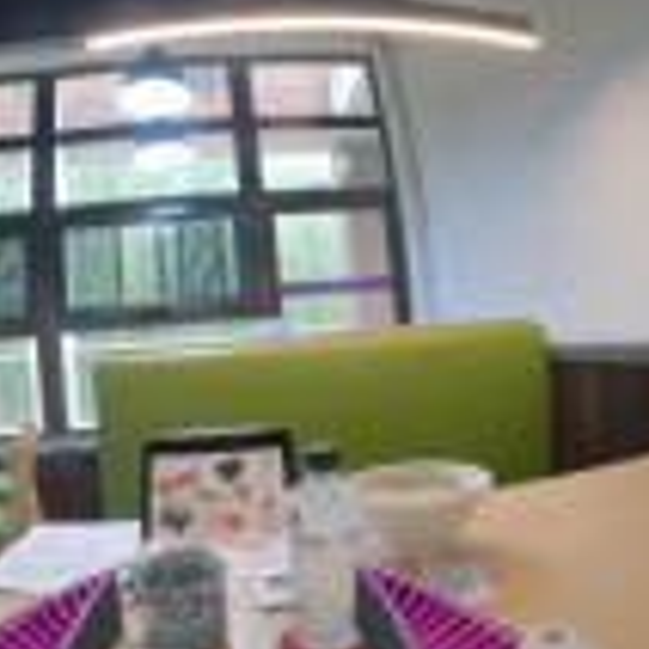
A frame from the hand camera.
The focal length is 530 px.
Q1. Tell me whether pixel (223, 352) is closer to the camera than the patterned cup at (174, 603).
A1. no

Q2. Identify whichever of pixel (547, 547) and the green bench at (345, 394) lies farther from the camera.
A2. It's the green bench at (345, 394).

Q3. Where along the depth axis is pixel (260, 156), counting from the camera in metres?
A3. Estimated at 3.4 meters.

Q4. From the camera, how far is pixel (627, 419) in metres?
A4. Depth: 1.2 meters.

Q5. Range to pixel (517, 162) in metres?
A5. Somewhere near 2.0 meters.

Q6. Find the distance between pixel (254, 388) and the camera. Give it in metres.
A6. The depth is 1.4 meters.

Q7. Measure the straight-line distance from pixel (223, 352) to the patterned cup at (174, 603). Give it in metres.
A7. That's roughly 1.0 meters.

Q8. Determine the distance from pixel (517, 162) to the green bench at (345, 394). Give it in metres.
A8. Around 1.2 meters.

